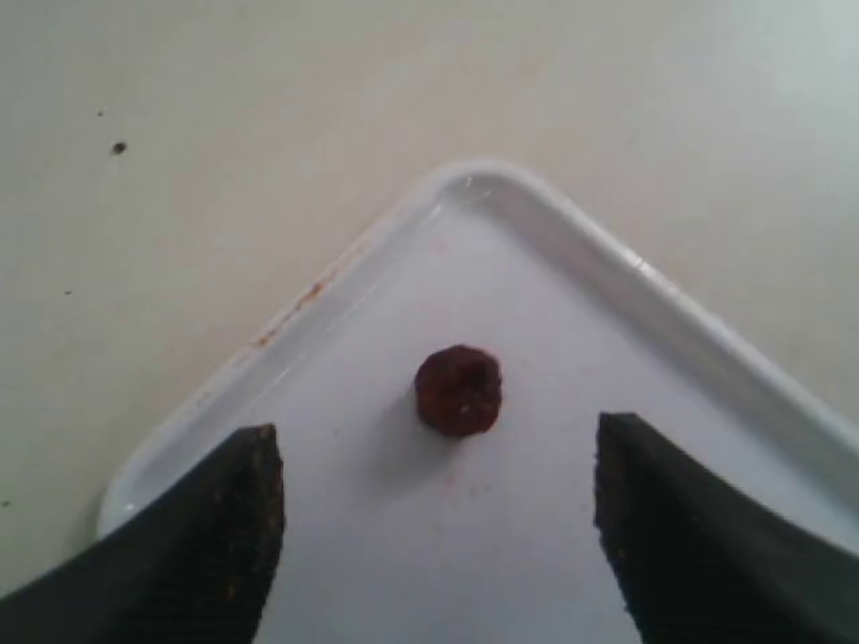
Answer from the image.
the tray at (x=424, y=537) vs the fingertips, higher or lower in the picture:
lower
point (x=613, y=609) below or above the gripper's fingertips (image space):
below
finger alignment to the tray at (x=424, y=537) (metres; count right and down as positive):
(-0.002, 0.074)
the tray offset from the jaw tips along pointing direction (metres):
0.068
